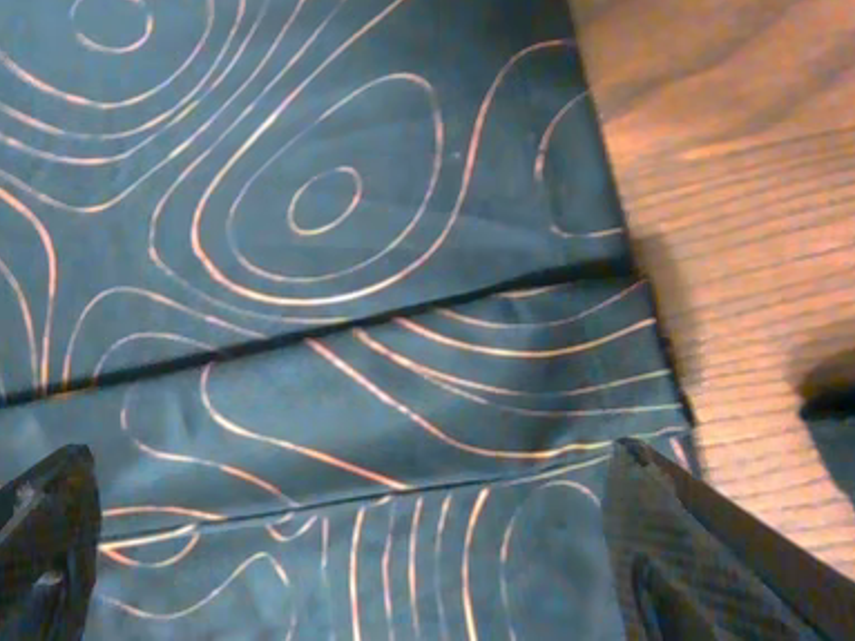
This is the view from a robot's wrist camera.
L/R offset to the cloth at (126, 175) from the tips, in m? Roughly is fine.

0.07m left

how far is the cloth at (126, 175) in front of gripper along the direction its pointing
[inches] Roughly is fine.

Approx. 6in

